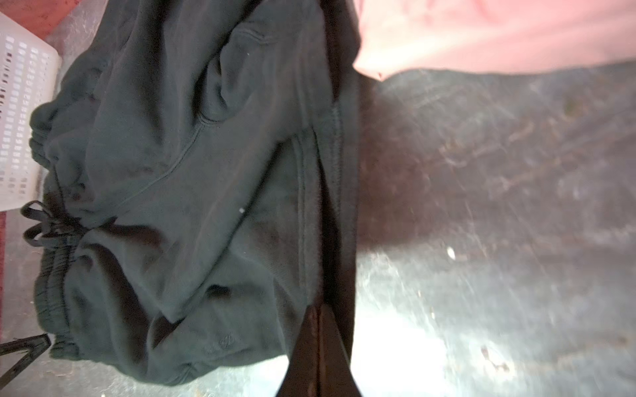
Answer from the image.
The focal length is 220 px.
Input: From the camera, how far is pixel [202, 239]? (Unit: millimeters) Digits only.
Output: 178
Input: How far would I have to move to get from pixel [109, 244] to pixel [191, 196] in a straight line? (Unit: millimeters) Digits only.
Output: 128
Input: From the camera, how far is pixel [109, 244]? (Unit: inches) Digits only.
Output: 9.8
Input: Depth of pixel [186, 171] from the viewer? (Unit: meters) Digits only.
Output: 0.216
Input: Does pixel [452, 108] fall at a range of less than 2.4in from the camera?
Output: no
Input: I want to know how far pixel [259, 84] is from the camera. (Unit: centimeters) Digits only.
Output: 17.6
